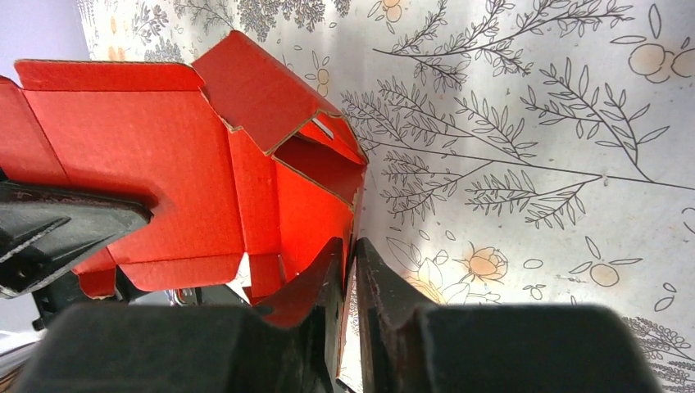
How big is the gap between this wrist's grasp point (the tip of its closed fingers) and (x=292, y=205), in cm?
5.5

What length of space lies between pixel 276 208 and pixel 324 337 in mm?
128

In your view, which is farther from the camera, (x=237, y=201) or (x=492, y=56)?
(x=237, y=201)

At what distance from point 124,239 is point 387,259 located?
0.508 ft

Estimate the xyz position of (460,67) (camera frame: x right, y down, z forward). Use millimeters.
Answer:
(47, -57, 151)

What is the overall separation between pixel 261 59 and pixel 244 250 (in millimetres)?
126

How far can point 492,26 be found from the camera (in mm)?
138

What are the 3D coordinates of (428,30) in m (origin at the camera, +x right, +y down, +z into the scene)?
(0.034, -0.076, 0.157)

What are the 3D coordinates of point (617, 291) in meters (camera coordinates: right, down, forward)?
(0.101, 0.034, 0.132)

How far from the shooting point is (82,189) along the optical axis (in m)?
0.180

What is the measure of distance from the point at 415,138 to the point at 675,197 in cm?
10.1

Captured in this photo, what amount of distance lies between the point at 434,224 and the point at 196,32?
26.0cm

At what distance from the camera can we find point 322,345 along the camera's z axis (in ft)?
0.271

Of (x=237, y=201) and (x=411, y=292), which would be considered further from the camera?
(x=237, y=201)

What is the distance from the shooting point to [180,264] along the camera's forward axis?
225 mm

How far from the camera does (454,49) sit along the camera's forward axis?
0.151 m

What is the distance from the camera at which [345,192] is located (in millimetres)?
131

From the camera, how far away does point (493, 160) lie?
0.152 metres

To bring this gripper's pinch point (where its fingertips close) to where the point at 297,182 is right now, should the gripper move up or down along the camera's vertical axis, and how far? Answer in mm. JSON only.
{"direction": "up", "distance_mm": 27}

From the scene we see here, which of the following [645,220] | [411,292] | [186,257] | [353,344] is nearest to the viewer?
[411,292]

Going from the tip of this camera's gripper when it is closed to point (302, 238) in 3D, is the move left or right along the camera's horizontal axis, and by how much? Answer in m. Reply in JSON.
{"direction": "left", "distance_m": 0.025}

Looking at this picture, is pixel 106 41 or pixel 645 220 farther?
pixel 106 41

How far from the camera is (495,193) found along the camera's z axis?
15.6 centimetres

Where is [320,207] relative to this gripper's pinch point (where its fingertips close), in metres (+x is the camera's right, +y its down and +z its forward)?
(-0.014, -0.015, 0.017)

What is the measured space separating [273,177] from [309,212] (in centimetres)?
3.3

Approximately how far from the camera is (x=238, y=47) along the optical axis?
14.6cm

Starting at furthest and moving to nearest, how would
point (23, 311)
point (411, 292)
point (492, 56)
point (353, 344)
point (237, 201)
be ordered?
point (23, 311) > point (353, 344) > point (237, 201) > point (492, 56) > point (411, 292)
